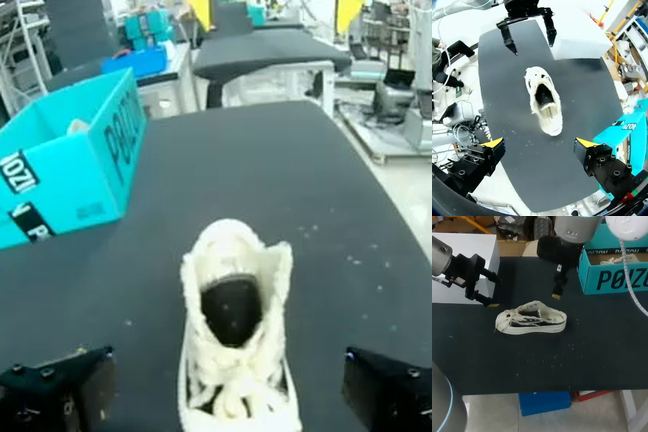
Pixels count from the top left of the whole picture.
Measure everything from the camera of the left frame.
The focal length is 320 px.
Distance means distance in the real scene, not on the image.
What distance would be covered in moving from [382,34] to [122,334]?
14.497 feet

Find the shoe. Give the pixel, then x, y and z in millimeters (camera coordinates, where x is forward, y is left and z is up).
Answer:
(234, 353), at (203, -12, -95)

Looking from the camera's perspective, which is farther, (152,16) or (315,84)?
(152,16)

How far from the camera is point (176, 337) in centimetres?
31.2

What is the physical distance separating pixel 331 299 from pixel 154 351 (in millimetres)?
197

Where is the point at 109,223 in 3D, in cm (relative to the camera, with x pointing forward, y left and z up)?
(48.0, 16.8, -1.1)

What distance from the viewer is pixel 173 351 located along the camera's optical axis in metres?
0.300

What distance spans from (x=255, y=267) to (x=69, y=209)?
318 mm

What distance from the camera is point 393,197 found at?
4.977 feet

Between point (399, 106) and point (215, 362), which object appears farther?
point (399, 106)

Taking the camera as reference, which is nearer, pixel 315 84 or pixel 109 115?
pixel 109 115

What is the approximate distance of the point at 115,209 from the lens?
0.469m

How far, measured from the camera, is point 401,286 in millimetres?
308

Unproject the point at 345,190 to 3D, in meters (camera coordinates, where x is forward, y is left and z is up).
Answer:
(0.455, -0.197, 0.043)

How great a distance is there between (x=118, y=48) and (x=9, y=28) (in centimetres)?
273.1

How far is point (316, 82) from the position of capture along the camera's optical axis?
1.348 metres

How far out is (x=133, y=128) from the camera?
62.8cm

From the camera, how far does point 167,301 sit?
350 mm
